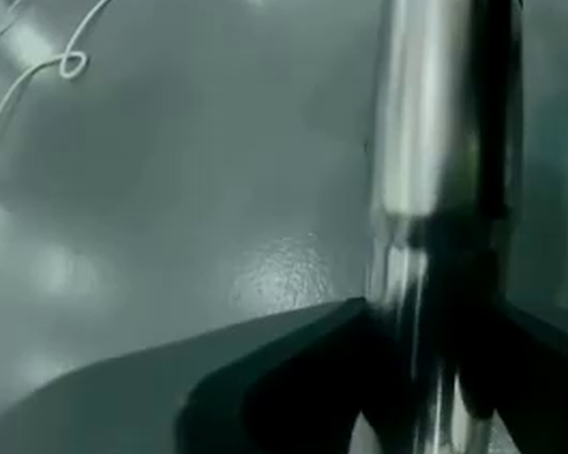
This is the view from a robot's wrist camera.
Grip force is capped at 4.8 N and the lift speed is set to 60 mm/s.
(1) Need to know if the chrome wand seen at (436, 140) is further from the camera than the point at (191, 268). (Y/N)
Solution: N.
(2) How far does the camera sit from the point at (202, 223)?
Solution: 30.9 cm.
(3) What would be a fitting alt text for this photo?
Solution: A shiny metal cylinder stands between dark gripper-like shapes above a glossy grey surface.
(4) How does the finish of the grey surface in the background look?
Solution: It looks smooth and glossy, with blurry patches of reflected light.
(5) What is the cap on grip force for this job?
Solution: 4.8 N
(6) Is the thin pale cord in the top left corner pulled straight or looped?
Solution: Looped
